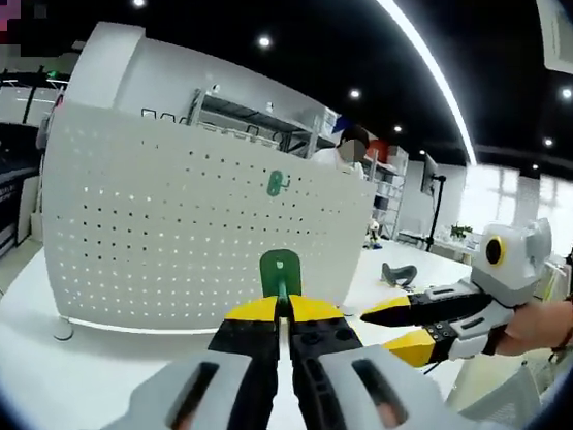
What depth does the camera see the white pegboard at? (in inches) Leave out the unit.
11.9
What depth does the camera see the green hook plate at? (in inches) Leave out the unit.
4.9
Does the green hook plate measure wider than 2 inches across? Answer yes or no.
no
